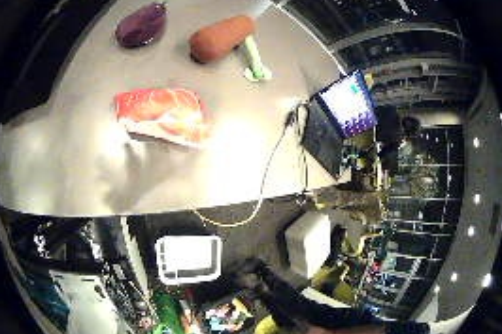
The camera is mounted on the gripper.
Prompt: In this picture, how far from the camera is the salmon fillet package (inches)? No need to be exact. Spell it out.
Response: seven inches

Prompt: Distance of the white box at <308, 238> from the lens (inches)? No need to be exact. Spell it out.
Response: forty-six inches

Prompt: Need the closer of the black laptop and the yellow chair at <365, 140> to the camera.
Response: the black laptop

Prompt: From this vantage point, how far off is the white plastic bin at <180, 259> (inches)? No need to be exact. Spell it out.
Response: thirty inches

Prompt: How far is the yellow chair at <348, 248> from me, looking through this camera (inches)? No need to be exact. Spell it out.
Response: ninety-nine inches

